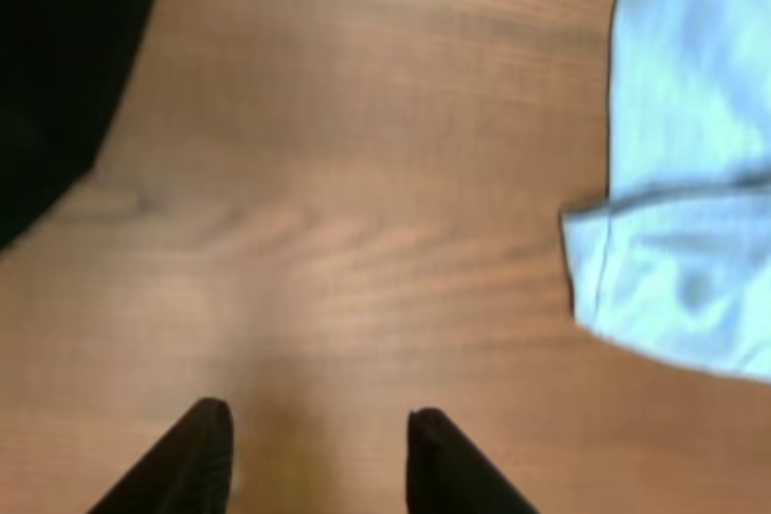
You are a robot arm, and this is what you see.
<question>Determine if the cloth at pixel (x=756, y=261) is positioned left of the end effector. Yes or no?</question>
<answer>No.</answer>
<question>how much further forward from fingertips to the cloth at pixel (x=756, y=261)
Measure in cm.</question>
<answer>17.7</answer>
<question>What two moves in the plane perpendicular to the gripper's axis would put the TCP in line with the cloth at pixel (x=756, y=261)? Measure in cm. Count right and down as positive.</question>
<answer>(19.9, 7.7)</answer>
